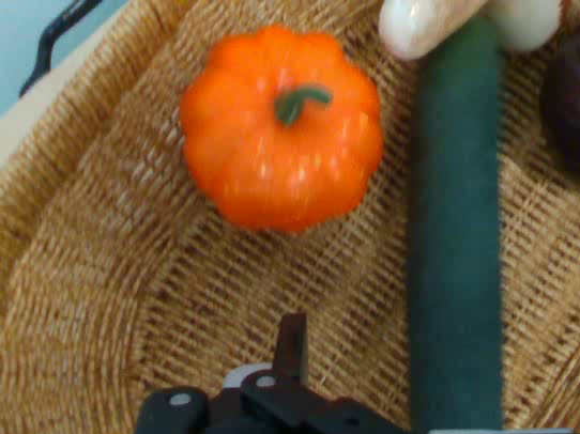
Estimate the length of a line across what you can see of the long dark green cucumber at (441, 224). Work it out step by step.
Actual size ≈ 3.4 cm
Edge pixels: (408, 225), (498, 224)
Size in pixels = √((498 - 408)² + (225 - 224)²) = 90 px
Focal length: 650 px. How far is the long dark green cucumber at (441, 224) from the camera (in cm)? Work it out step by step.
Distance = focal length · actual size / size in pixels = 650 · 3.4 / 90 = 24.6 cm
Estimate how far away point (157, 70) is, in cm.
26.1
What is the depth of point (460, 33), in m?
0.256
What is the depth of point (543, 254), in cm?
29.1
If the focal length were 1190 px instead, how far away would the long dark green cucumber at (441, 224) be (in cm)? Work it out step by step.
Distance = focal length · actual size / size in pixels = 1190 · 3.4 / 90 = 45.0 cm
